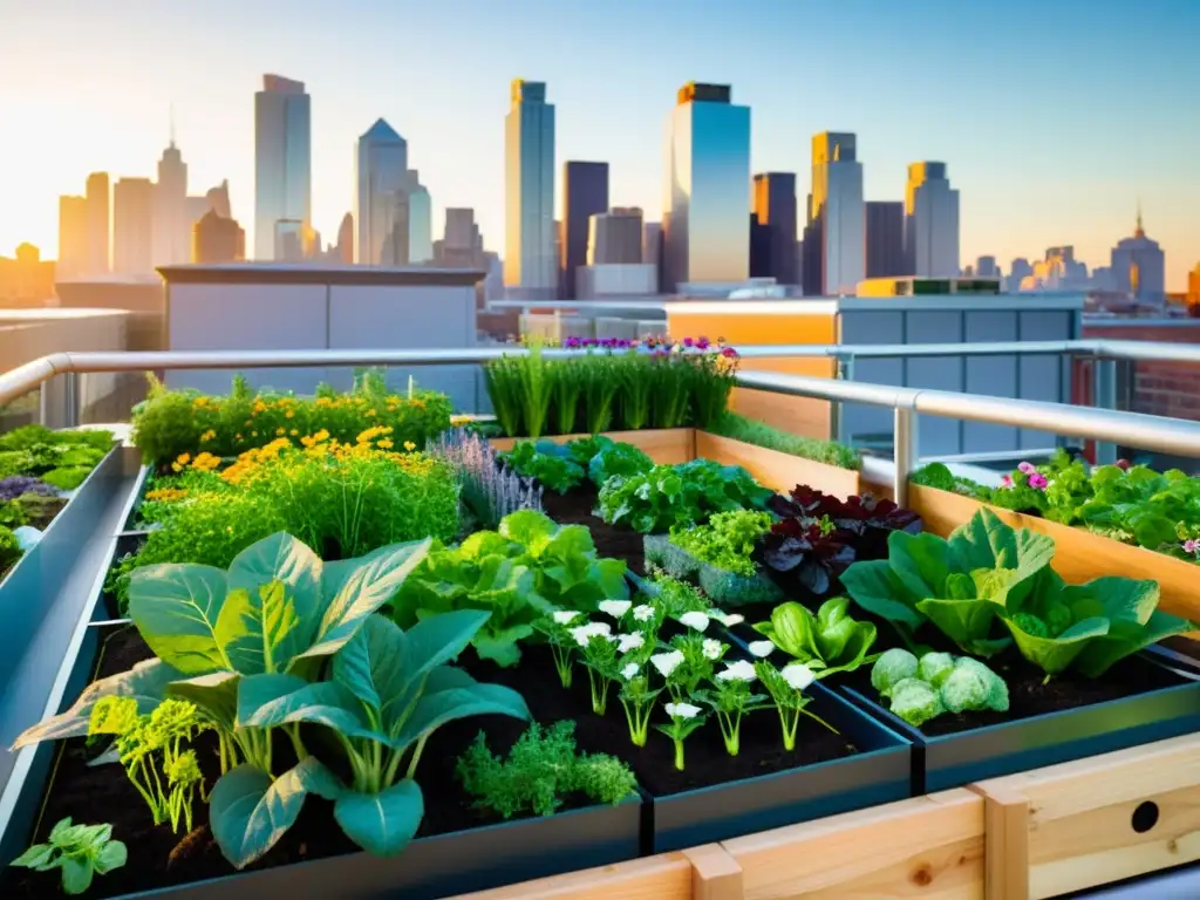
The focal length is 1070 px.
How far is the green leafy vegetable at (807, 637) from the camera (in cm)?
177.6
